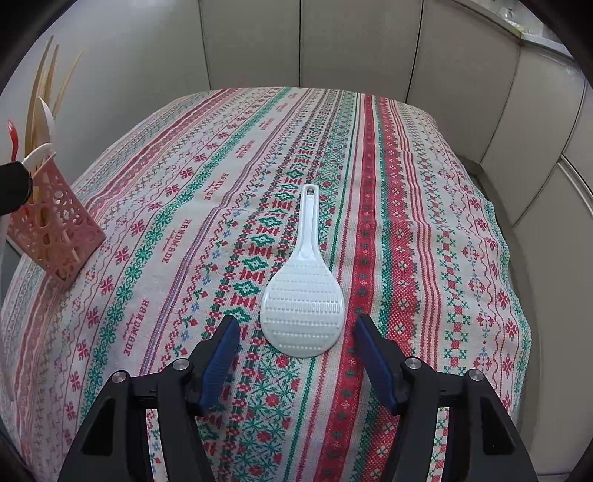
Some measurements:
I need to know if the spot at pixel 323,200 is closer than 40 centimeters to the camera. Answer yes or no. yes
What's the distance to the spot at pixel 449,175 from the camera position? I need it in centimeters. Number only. 21.1
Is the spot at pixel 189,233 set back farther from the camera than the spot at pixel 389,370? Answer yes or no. yes
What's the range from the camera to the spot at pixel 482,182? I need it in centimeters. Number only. 70.3
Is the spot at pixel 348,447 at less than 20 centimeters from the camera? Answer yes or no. yes
